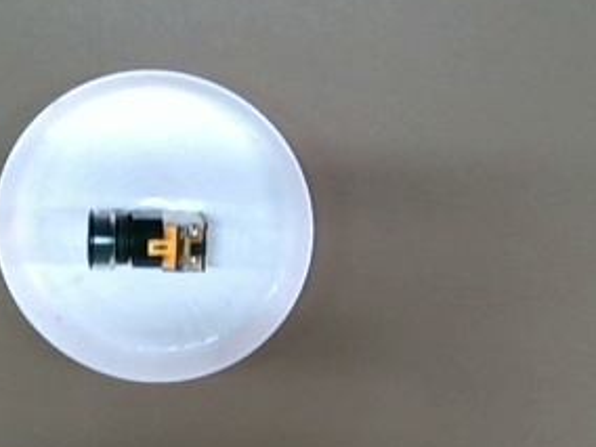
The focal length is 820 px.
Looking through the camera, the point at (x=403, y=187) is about 19.4 in away.
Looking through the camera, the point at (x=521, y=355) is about 20.5 in away.
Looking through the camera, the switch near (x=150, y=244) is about 17.6 in away.
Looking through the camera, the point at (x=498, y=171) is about 19.5 in away.
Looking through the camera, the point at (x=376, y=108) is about 19.0 in away.
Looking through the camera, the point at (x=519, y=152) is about 19.4 in away.
